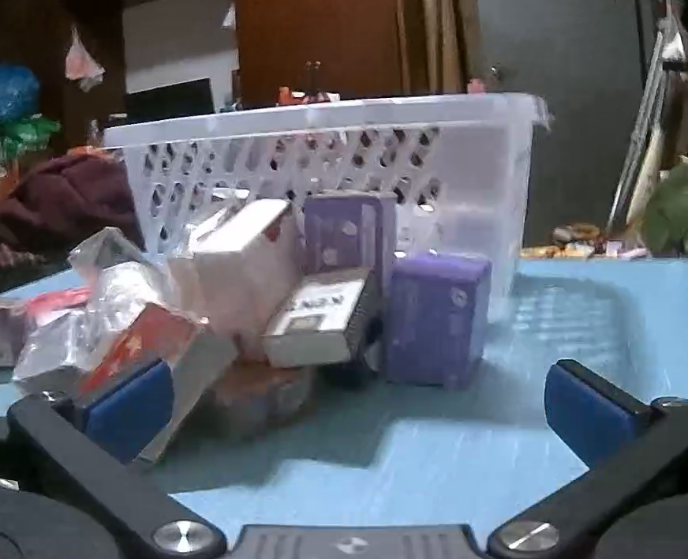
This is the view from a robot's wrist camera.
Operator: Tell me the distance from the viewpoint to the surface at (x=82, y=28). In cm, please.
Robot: 303.6 cm from the camera.
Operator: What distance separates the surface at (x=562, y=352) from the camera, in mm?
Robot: 294 mm, roughly.
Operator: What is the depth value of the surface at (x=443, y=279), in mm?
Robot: 249 mm, roughly.
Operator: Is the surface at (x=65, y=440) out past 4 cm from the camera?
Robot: Yes.
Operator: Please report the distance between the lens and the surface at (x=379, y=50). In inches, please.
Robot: I'd estimate 94.2 in.
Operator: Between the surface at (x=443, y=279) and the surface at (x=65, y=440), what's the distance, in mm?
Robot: approx 193 mm
